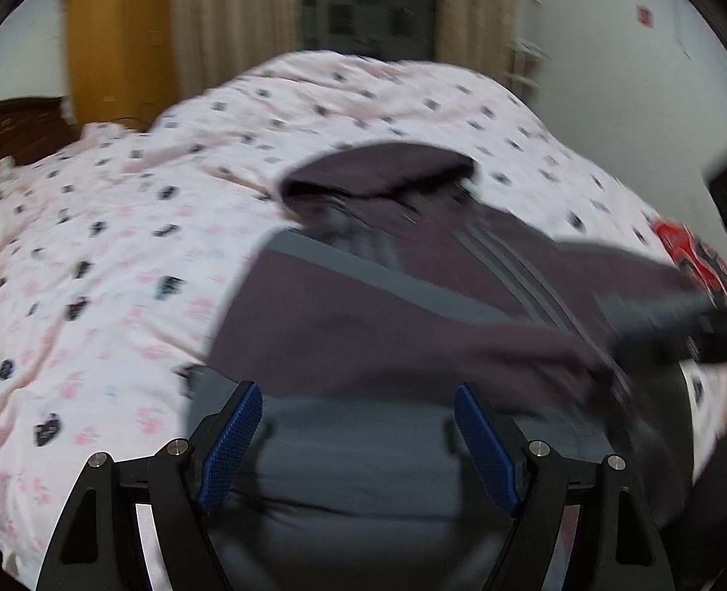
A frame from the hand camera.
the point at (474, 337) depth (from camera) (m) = 0.158
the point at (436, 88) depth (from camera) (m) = 0.694
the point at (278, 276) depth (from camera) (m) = 0.198
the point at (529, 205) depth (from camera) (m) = 0.362
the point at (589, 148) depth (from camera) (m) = 1.230
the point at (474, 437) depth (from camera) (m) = 0.086
